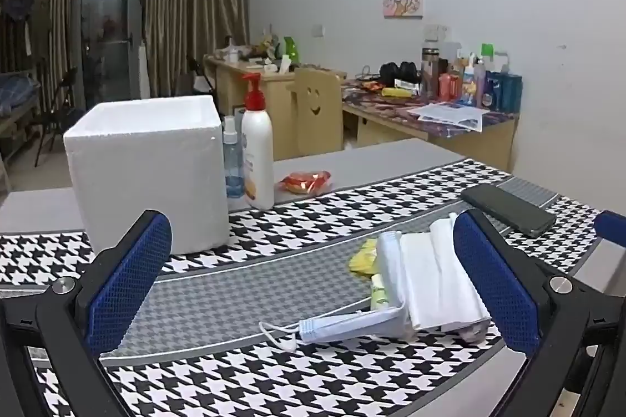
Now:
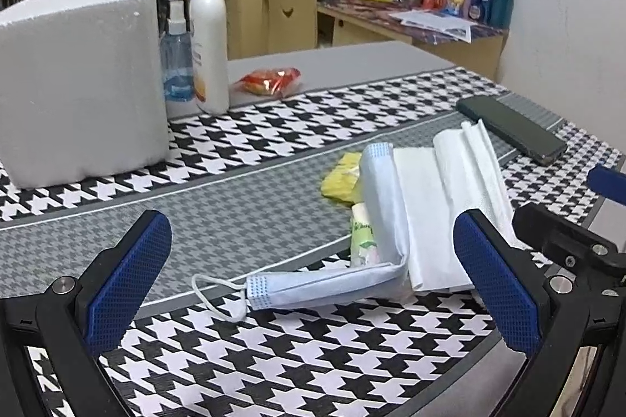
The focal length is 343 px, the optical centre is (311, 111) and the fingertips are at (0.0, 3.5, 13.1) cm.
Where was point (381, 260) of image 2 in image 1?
[389, 306]
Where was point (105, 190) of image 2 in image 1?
[179, 265]
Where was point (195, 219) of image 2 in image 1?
[255, 287]
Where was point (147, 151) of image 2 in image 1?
[213, 238]
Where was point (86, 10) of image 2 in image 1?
[174, 133]
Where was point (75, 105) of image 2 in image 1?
[160, 200]
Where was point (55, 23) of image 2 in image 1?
[148, 140]
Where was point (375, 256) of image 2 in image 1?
[387, 306]
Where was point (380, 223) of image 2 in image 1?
[389, 283]
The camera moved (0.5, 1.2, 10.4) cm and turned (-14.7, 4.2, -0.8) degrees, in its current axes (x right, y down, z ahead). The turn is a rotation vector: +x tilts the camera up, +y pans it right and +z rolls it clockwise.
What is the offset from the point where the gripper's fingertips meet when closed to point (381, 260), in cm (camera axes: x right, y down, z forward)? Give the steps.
Match in image 1: (389, 306)
Lens distortion: too large to triangulate
Estimated depth ≈ 17.3 cm
Right of the camera ≈ 3.9 cm
Down from the camera ≈ 8.2 cm
Offset = (right, down, depth) − fingertips = (3.9, 8.2, 17.3) − (0.0, 3.5, 13.1) = (3.9, 4.7, 4.2) cm
Is that point where the fingertips would close? no
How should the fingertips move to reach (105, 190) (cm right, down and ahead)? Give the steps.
Match in image 1: (179, 265)
Lens distortion: too large to triangulate
Estimated depth ≈ 25.8 cm
Right of the camera ≈ -18.2 cm
Down from the camera ≈ 7.0 cm
Offset = (right, down, depth) − fingertips = (-18.2, 7.0, 25.8) − (0.0, 3.5, 13.1) = (-18.2, 3.5, 12.7) cm
Is that point where the fingertips would close? no
